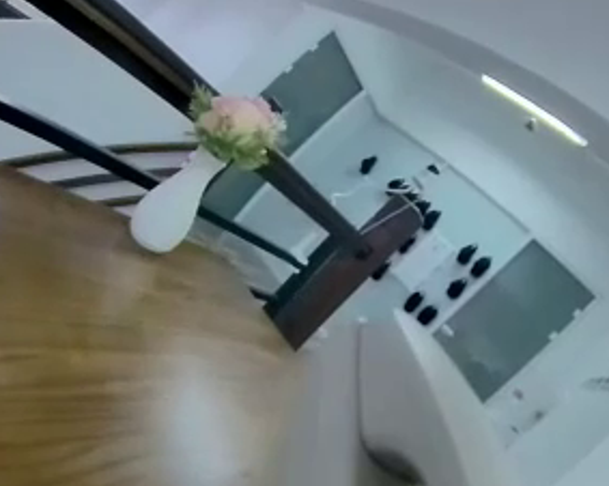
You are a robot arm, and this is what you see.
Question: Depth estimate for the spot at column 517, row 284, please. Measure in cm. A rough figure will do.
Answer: ~357 cm.

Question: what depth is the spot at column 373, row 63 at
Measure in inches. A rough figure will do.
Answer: ~184 in.

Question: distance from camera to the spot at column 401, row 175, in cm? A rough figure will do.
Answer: ~484 cm.

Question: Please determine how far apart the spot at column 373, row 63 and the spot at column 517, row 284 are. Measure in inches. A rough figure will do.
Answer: ~145 in.

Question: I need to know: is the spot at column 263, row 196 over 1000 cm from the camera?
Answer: No.

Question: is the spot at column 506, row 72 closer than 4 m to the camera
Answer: Yes.

